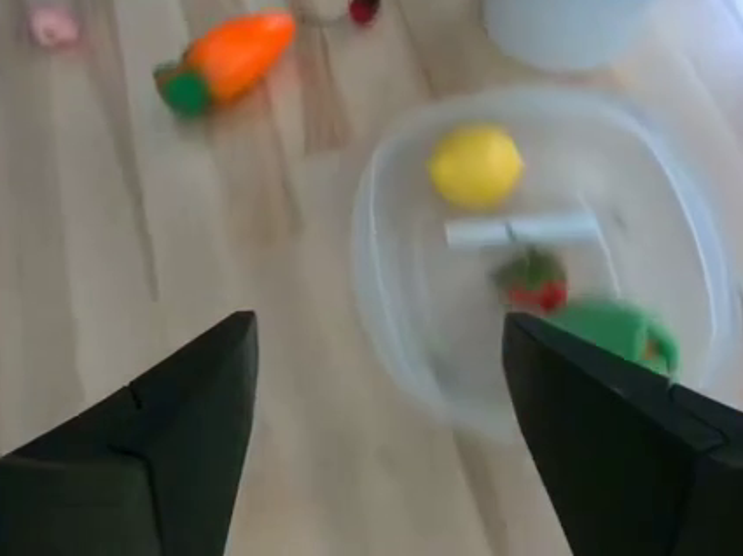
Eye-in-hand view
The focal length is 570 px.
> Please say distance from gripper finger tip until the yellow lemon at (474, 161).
Distance is 194mm.
